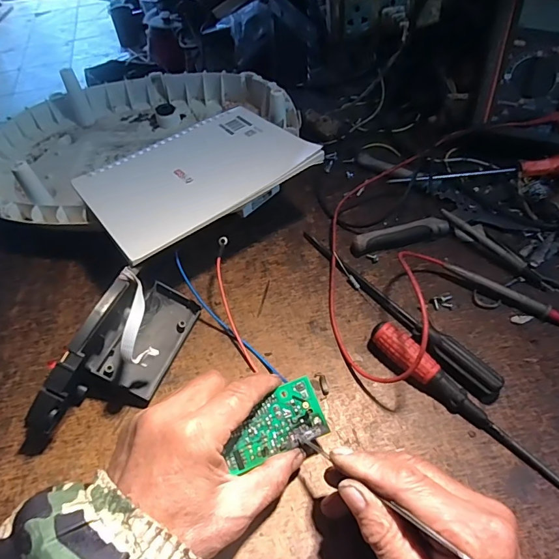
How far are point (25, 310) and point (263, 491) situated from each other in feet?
0.910

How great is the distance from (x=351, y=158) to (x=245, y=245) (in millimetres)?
183

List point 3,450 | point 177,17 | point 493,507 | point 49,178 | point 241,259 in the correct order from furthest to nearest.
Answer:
point 177,17 > point 49,178 > point 241,259 > point 3,450 > point 493,507

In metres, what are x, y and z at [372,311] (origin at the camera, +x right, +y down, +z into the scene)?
(0.084, 0.029, 0.381)

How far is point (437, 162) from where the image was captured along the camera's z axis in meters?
0.500

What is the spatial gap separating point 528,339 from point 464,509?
206 mm

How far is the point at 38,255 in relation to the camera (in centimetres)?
42.5

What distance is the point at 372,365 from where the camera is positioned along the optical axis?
34.9 cm

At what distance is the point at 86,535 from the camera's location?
22.0 centimetres

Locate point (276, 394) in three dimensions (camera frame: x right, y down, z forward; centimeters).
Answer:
(-0.2, 8.3, 30.1)

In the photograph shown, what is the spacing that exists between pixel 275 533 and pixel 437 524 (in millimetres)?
115

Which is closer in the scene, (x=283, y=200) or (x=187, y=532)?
(x=187, y=532)

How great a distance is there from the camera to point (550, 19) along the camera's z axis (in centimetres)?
47.6

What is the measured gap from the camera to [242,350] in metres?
0.357

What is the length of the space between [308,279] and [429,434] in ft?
0.556

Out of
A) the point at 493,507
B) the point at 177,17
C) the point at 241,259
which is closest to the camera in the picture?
the point at 493,507

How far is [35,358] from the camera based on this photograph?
35.6 cm

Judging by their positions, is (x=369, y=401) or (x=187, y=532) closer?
(x=187, y=532)

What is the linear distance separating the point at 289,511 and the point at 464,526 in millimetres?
121

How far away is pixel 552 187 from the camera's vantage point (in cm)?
48.0

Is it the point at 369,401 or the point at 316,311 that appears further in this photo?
the point at 316,311

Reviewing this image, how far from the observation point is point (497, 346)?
358mm

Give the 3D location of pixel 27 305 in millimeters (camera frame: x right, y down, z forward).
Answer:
(-235, 25, 390)
